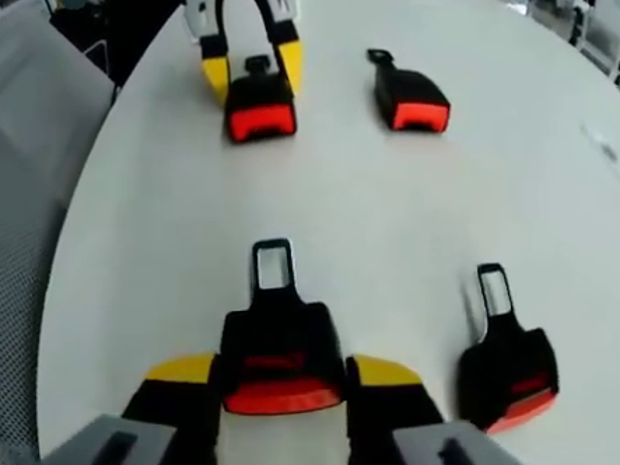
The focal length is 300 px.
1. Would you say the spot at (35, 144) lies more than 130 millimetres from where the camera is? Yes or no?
Yes
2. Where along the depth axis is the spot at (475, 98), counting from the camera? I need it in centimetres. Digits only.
25.0
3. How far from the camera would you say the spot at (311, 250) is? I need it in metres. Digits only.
0.161
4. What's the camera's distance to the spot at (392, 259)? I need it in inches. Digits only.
6.2
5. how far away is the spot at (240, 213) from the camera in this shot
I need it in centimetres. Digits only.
17.5
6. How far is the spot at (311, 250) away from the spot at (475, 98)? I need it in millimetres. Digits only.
244
